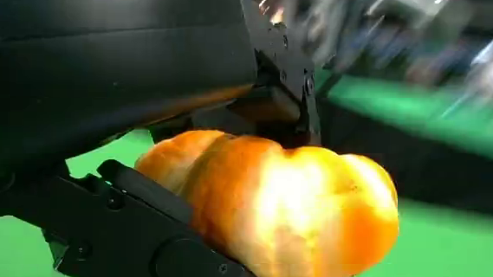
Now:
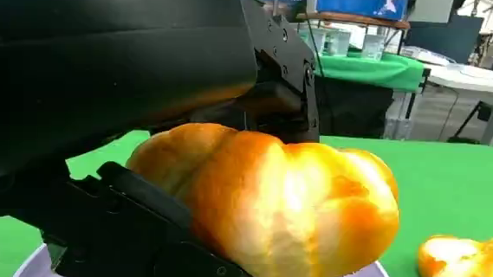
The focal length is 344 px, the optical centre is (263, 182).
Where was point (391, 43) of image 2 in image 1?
out of view
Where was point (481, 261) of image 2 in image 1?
out of view
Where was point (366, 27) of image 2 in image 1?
out of view
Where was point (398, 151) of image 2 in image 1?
out of view
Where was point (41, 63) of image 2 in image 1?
on the gripper
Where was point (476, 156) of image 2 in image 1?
out of view
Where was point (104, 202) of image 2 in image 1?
on the gripper
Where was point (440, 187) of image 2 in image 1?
out of view
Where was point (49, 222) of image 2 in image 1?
on the gripper
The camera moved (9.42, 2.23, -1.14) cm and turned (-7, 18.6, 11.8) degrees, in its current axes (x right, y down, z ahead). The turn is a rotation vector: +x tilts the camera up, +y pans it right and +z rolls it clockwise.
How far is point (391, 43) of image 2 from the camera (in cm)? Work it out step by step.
Match in image 1: out of view, so can't triangulate
Depth by eye ~ 90.4 cm
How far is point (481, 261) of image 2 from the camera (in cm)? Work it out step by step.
Match in image 1: out of view, so can't triangulate
Depth by eye ~ 19.1 cm
